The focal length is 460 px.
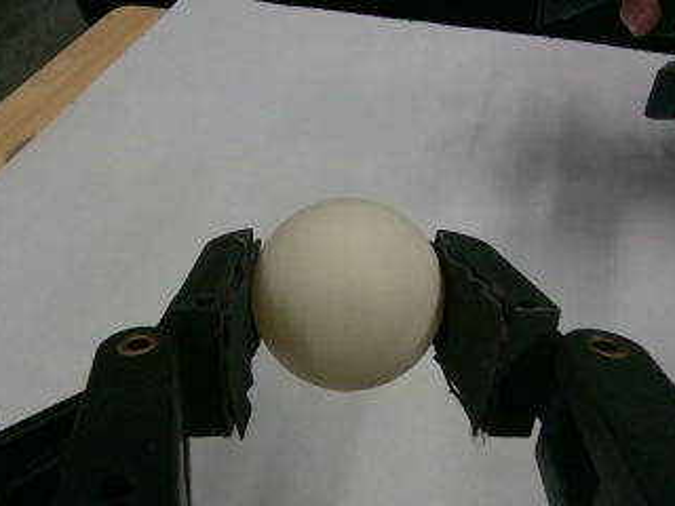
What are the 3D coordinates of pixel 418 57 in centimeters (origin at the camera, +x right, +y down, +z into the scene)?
(7.0, -17.2, 40.8)

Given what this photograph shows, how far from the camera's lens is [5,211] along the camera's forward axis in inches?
12.17

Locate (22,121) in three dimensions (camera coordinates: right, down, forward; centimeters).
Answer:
(-29.4, -12.3, 40.2)

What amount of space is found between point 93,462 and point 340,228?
0.159ft

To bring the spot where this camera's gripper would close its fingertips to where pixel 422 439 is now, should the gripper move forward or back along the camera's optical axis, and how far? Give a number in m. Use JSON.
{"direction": "forward", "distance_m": 0.108}

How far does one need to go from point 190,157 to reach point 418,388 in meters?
0.232

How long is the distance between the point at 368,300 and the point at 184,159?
0.301 meters

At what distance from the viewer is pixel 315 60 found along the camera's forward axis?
1.344 feet

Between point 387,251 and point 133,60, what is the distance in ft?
1.436

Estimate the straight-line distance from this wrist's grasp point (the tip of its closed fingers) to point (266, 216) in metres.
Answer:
0.200

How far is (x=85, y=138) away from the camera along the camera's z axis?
354 millimetres

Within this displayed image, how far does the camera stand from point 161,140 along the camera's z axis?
0.351 meters

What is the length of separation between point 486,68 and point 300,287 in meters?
0.383

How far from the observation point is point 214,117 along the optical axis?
0.367 m

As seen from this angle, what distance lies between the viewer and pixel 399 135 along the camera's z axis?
34.9 cm

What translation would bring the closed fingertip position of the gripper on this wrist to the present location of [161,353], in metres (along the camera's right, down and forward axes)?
(-0.027, 0.008, -0.046)

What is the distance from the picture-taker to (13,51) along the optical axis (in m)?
1.623

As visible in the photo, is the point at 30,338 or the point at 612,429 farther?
the point at 30,338

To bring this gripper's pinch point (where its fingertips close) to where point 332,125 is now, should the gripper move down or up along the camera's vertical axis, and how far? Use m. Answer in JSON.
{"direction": "up", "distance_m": 0.107}

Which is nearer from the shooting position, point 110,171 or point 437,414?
point 437,414

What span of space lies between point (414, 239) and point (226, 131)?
0.305 metres

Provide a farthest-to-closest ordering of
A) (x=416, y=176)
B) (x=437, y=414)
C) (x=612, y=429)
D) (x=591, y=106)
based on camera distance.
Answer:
(x=591, y=106)
(x=416, y=176)
(x=437, y=414)
(x=612, y=429)

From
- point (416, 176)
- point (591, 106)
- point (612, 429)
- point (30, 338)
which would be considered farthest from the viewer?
point (591, 106)

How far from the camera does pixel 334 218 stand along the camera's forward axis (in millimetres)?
79

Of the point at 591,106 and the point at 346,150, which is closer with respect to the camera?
the point at 346,150

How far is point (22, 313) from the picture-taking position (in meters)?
0.260

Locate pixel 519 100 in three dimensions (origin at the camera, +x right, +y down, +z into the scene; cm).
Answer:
(14.3, -12.1, 37.2)
